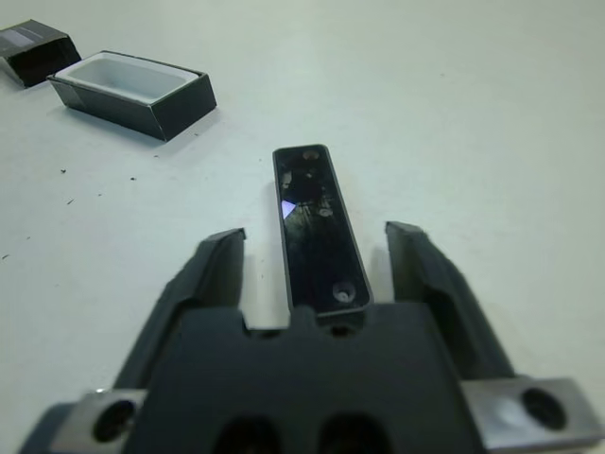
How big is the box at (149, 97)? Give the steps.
Physical span: about 11.0 cm
Edges: (55, 74), (208, 112)
Apparent span = sqrt((208 - 55)^2 + (112 - 74)^2) = 158 px
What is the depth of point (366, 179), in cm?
14.6
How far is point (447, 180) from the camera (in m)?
0.145
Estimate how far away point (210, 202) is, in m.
0.138
